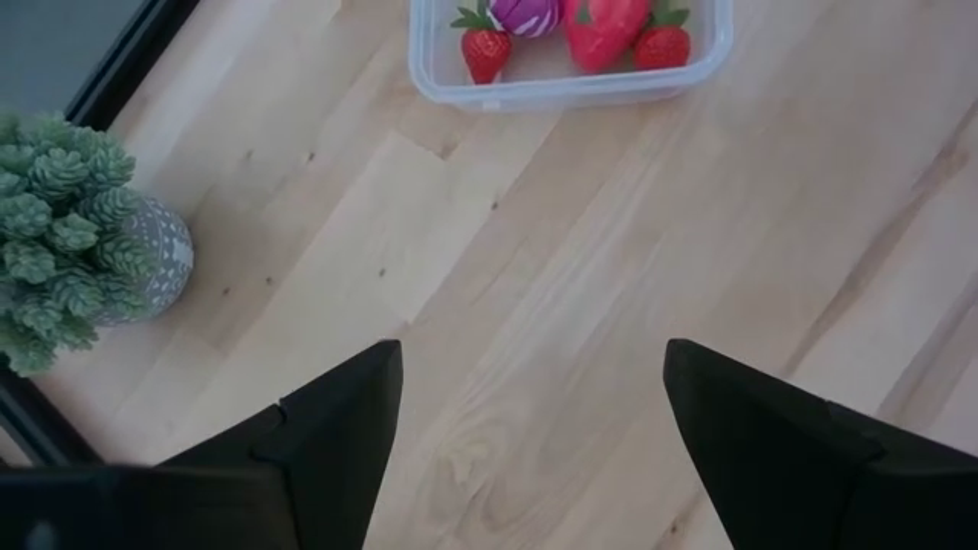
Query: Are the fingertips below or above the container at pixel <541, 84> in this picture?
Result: The fingertips appear below the container at pixel <541, 84> in the picture.
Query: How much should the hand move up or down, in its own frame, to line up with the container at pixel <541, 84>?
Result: It's 63 mm up.
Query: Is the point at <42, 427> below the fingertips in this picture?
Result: Yes.
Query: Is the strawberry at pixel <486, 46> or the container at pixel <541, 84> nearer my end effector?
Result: The container is closer.
